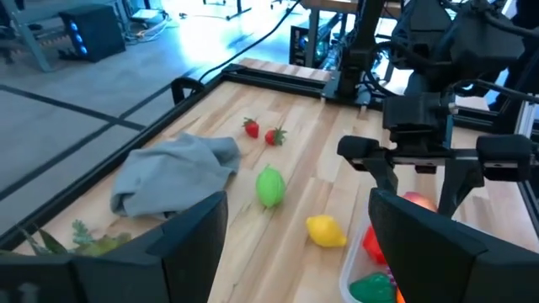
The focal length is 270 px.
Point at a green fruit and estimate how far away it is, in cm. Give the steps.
Pixel: (270, 181)
Edges: (270, 167), (270, 206)
Size in the image = 206 - 167 = 39 px
Physical size ~ 6.6 cm
Distance = focal length * physical size / size in the image = 270 * 6.6 / 39 = 45.7 cm
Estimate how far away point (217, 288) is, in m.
0.356
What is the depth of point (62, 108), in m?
2.311
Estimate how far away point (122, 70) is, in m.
2.900
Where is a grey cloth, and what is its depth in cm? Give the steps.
Pixel: (173, 172)
Edges: (112, 197), (239, 151)
Size in the image = sqrt((239 - 112)**2 + (197 - 151)**2) = 135 px
Physical size ~ 23.2 cm
Distance = focal length * physical size / size in the image = 270 * 23.2 / 135 = 46.4 cm
